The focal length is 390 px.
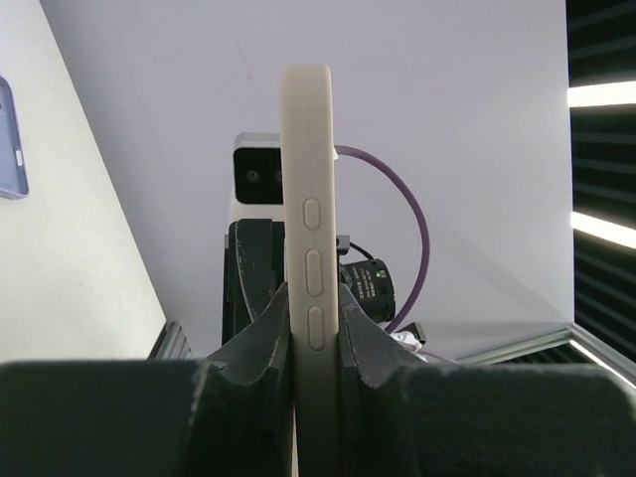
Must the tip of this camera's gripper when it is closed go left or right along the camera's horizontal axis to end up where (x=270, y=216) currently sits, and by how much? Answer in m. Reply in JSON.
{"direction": "left", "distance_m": 0.033}

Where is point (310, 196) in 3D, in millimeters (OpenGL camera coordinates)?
(-2, 11, -86)

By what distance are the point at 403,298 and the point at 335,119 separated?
1.387ft

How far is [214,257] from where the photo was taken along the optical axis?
0.813 m

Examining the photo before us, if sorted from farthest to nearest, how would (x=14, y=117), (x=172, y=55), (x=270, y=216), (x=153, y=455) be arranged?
(x=172, y=55), (x=14, y=117), (x=270, y=216), (x=153, y=455)

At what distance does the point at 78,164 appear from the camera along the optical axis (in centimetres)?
58.8

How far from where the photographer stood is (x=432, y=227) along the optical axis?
0.845m

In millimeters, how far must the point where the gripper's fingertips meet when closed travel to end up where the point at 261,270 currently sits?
70

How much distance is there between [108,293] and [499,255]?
0.790 metres

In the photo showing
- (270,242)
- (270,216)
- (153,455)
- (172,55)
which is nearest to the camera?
(153,455)

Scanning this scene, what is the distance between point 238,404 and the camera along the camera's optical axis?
1.87 inches

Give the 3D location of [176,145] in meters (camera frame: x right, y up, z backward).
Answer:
(-0.272, 0.187, -0.734)

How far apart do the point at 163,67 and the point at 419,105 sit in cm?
48.3

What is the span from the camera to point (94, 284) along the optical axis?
554 millimetres

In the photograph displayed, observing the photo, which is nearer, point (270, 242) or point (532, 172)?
point (270, 242)

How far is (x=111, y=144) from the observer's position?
71.4cm

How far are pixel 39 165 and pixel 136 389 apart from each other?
581 millimetres

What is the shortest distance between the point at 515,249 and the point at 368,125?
446 millimetres

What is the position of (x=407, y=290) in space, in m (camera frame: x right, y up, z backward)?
(0.199, -0.104, -0.887)

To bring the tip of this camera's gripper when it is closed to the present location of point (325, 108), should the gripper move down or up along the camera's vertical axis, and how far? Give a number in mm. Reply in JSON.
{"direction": "up", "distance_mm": 46}

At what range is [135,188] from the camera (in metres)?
0.746

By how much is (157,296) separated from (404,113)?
63.2cm

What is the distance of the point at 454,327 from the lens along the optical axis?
36.91 inches

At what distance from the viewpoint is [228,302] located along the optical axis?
0.794 ft

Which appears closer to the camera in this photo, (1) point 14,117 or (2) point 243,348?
(2) point 243,348

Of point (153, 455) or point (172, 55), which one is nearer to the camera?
point (153, 455)

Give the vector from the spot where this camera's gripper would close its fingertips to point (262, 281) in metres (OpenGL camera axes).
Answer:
(-0.029, -0.003, -0.058)
